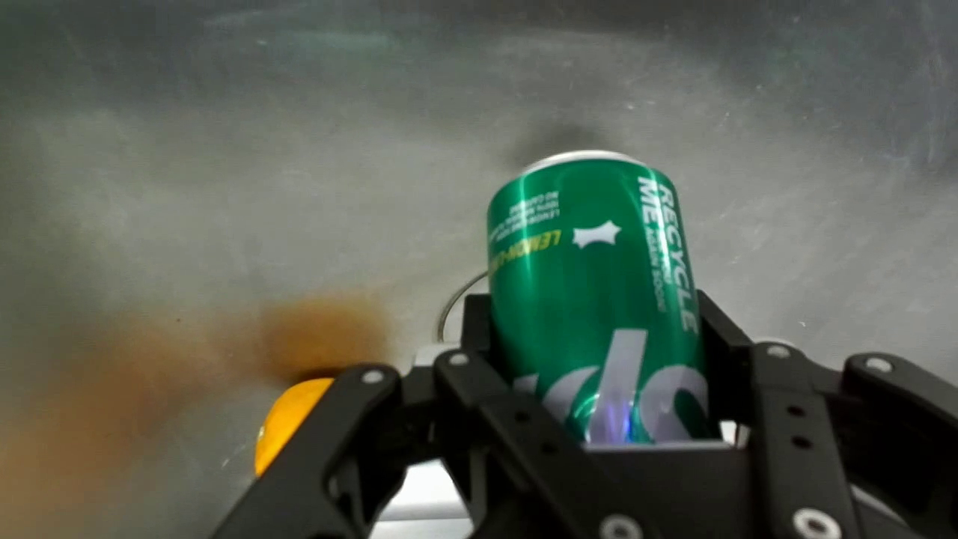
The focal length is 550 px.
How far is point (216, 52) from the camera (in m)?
0.15
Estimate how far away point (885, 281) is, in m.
0.23
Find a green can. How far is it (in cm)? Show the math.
Pixel: (590, 270)
Opposite edges: (492, 312), (694, 288)
Apparent size = sqrt((694 - 492)**2 + (312 - 288)**2) = 203 px
Physical size ~ 5.2 cm
Distance from the camera = focal length * physical size / apparent size = 550 * 5.2 / 203 = 14.1 cm
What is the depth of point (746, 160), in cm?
19.2
